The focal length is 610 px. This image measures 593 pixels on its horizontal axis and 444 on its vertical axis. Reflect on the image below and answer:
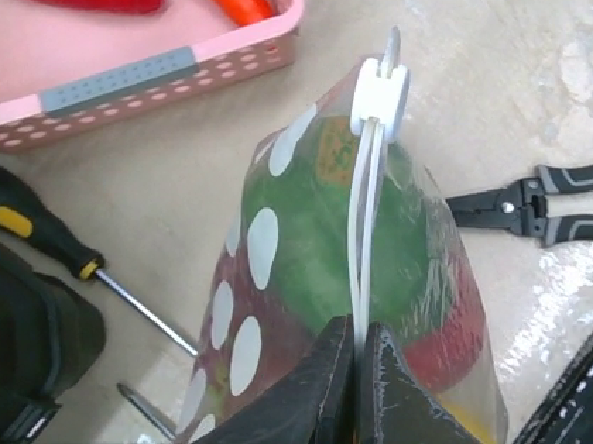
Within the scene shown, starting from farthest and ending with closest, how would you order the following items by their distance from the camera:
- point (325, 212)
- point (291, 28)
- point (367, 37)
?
point (367, 37) > point (291, 28) > point (325, 212)

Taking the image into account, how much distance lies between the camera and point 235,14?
398mm

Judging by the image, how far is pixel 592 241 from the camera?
38.6 cm

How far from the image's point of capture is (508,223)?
38.2 cm

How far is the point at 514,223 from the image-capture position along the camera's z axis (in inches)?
15.14

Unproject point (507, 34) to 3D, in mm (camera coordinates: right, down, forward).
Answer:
(146, -131, 406)

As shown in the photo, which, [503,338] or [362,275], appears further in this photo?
[503,338]

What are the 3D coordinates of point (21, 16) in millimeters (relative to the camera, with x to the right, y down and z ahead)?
(-174, -133, 424)

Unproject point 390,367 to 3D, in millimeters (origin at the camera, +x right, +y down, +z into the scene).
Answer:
(17, 25, 105)

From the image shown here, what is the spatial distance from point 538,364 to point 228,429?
347mm

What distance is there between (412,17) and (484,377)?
0.258m

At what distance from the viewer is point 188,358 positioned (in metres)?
0.392

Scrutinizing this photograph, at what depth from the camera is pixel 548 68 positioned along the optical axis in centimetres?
40.2

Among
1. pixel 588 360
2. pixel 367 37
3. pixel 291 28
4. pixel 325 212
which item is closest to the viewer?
pixel 325 212

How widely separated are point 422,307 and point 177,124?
0.245 m

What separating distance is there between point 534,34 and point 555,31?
0.016m

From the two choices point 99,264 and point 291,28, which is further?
point 99,264

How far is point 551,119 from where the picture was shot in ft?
1.304

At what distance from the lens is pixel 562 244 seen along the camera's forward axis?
38.7 cm

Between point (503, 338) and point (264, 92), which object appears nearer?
point (503, 338)

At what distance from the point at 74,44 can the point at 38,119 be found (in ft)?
0.261

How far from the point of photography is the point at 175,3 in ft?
1.371

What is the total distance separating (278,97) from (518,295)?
0.675 ft
